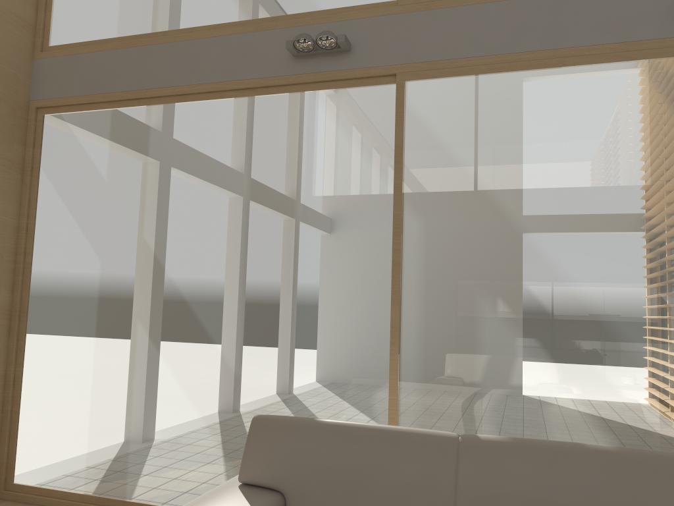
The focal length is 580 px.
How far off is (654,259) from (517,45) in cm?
131

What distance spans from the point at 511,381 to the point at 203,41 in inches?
109

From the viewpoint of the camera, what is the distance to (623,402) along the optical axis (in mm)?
2789

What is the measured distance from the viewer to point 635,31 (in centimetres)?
294

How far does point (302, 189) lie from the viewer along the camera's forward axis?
3439 millimetres

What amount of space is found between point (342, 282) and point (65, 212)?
79.7 inches

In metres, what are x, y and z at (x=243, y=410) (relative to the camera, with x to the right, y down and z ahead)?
(-0.55, 0.92, 3.41)

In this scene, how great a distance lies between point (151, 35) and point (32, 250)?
1.67m

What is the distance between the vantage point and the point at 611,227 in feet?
9.46

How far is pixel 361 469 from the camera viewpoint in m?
2.26

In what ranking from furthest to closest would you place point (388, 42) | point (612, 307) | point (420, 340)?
point (388, 42) → point (420, 340) → point (612, 307)

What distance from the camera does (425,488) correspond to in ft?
7.11

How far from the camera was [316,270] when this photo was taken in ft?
11.0

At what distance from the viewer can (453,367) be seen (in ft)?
10.00

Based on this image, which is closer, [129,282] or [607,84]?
[607,84]

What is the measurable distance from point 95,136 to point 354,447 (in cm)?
282

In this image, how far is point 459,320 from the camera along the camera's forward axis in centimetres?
306

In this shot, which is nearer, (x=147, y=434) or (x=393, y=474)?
(x=393, y=474)

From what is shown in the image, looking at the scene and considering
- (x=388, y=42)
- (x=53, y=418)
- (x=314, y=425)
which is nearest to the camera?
(x=314, y=425)

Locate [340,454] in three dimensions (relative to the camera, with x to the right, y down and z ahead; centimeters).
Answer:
(1, 80, 231)

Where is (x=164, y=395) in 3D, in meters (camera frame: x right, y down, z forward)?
(-1.06, 0.87, 3.58)

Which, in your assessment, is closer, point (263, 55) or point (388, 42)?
point (388, 42)

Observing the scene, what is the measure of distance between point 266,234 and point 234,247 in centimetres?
22
